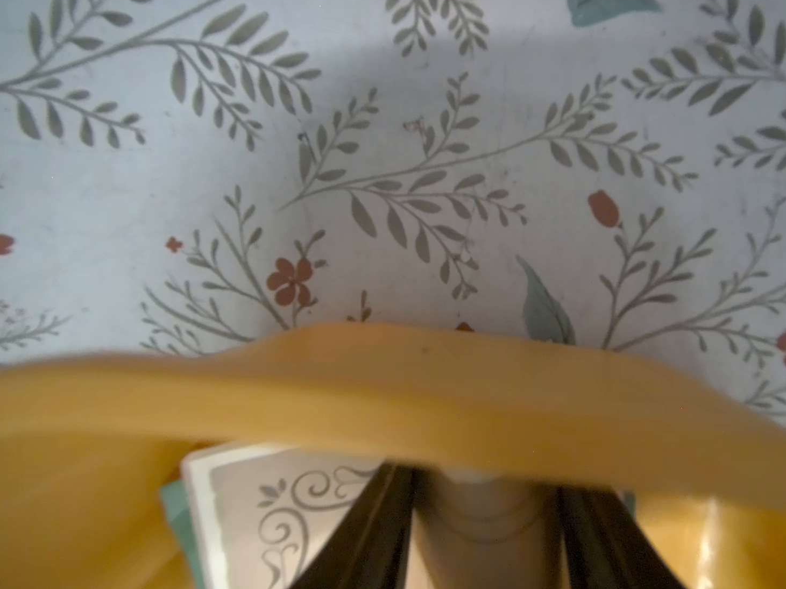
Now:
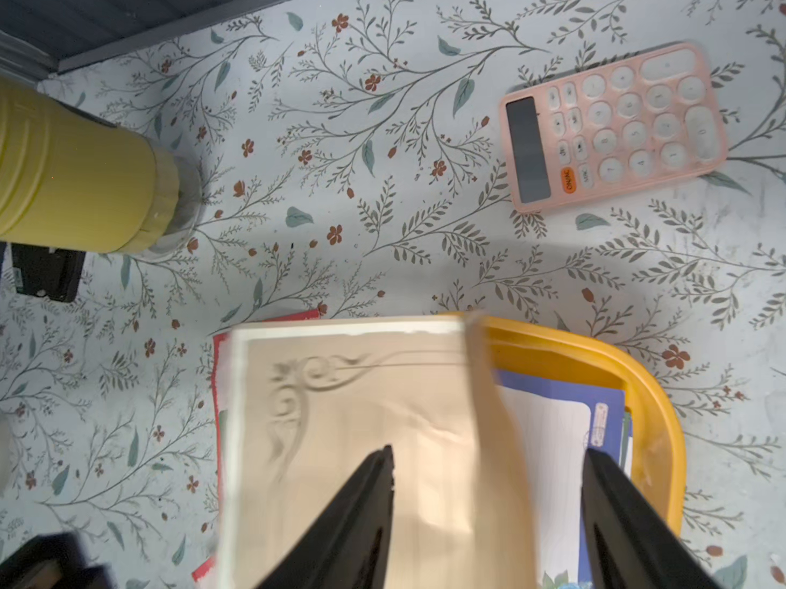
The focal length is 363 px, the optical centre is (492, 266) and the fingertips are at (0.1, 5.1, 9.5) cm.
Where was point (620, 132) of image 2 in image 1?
out of view
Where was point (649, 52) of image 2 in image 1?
out of view
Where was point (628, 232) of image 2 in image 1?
[708, 30]
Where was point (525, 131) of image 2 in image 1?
out of view
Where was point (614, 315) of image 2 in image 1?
[670, 257]
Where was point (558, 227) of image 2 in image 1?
[518, 19]
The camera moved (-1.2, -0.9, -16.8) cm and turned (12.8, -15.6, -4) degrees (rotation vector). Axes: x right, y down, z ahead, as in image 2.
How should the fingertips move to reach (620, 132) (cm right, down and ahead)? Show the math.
In image 1: out of view, so can't triangulate
Depth by eye ~ 24.7 cm
Right of the camera ~ 8.7 cm
Down from the camera ~ -8.5 cm
From the fingertips = (right, down, depth) - fingertips = (8.7, -8.5, 24.7) - (0.1, 5.1, 9.5) = (8.6, -13.6, 15.2) cm
Is that point where the fingertips would close? no
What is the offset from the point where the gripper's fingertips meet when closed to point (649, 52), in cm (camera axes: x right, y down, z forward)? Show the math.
In image 1: out of view, so can't triangulate
Depth by eye ~ 25.1 cm
Right of the camera ~ 10.8 cm
Down from the camera ~ -13.8 cm
From the fingertips = (right, down, depth) - fingertips = (10.8, -13.8, 25.1) - (0.1, 5.1, 9.5) = (10.7, -18.9, 15.6) cm
Is that point where the fingertips would close? no
